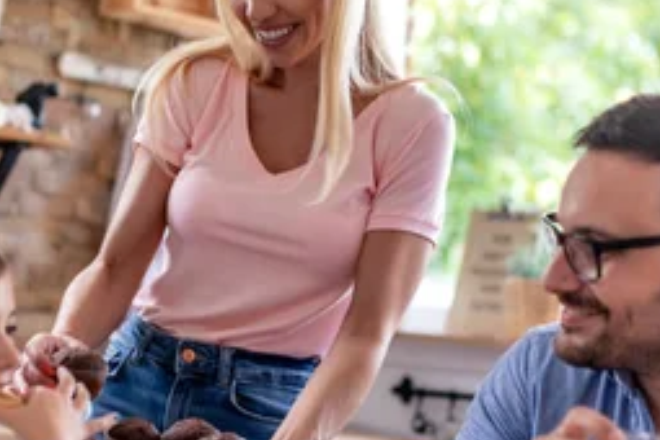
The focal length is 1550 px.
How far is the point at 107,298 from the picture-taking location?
2354 millimetres

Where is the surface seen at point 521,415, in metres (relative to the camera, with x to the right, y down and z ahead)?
(0.23, 0.24, 1.86)

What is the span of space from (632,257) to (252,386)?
0.67m

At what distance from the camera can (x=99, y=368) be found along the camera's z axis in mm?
1995

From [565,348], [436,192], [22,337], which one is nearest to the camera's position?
[565,348]

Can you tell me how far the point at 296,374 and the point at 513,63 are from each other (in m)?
1.93

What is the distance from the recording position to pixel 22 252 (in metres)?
3.76

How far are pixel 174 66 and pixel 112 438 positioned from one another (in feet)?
2.13

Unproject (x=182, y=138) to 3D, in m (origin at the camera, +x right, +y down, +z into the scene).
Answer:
(-0.22, -0.12, 2.35)

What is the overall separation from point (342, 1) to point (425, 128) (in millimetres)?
219

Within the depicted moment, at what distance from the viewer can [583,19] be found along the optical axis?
3.82m

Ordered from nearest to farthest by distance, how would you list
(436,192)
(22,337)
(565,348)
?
1. (565,348)
2. (436,192)
3. (22,337)

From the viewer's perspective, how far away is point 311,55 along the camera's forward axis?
7.55 ft

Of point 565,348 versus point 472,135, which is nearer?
point 565,348

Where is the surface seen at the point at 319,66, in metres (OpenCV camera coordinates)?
(-0.02, -0.22, 2.25)

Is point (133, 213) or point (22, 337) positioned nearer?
point (133, 213)

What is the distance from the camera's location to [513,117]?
155 inches

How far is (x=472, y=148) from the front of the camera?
4.01 m

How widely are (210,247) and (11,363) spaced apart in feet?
2.03

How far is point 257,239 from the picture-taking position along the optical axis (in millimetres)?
2214

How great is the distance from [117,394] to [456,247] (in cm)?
189

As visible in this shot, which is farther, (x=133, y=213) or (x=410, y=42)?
(x=410, y=42)

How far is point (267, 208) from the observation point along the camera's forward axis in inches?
86.8
